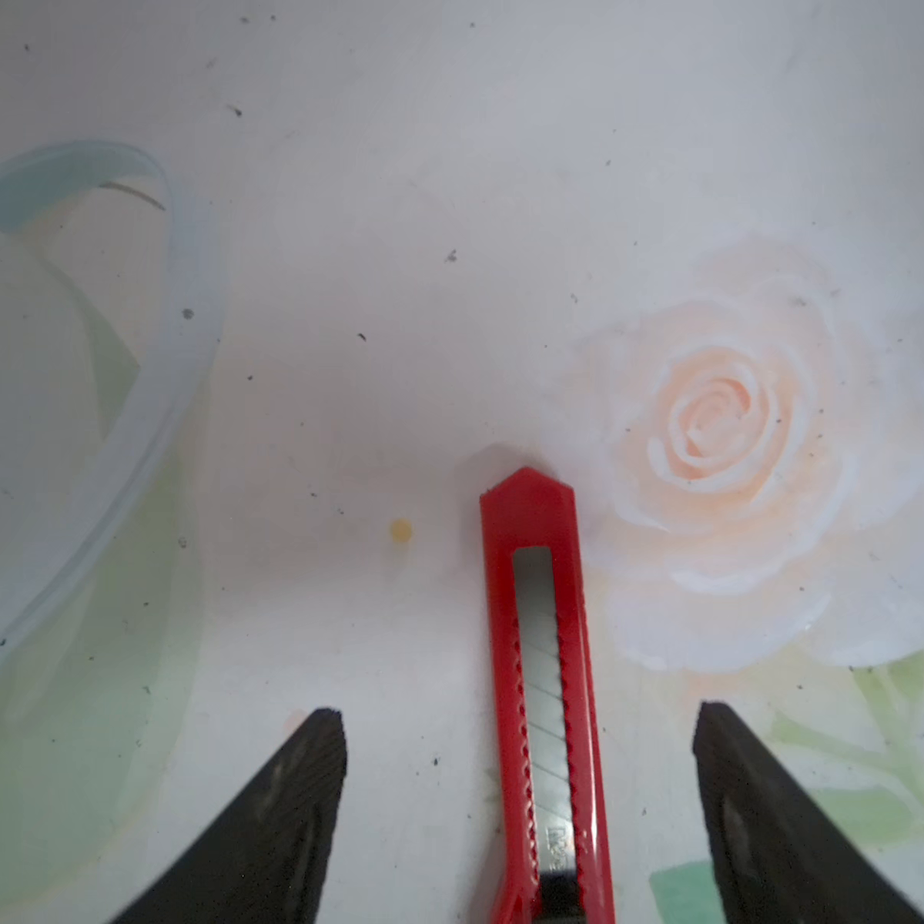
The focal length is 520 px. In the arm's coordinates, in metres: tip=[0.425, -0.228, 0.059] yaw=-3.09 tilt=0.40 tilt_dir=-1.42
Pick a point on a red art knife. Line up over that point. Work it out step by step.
Red art knife: at (558, 871)
Going straight down, the gripper lands at: (532, 643)
Error right in the image ~ 0.007 m
Error up in the image ~ -0.056 m
Image right, in the arm's axes = (cos(yaw), sin(yaw)) = (cos(-3.09), sin(-3.09)) = (-0.999, -0.052)
Image up, in the arm's axes = (-sin(yaw), cos(yaw)) = (0.052, -0.999)
Move = error right * image right + error up * image up = 0.007 * (-0.999, -0.052) + (-0.056) * (0.052, -0.999) = (-0.010, 0.056) m
Goal = tip + move = (0.425, -0.228) + (-0.010, 0.056) = (0.415, -0.172) m
Length of the move = sqrt((-0.010)**2 + 0.056**2) = 0.057 m
Already lined up (within 0.02 m)? 0.057 >= 0.02, so no
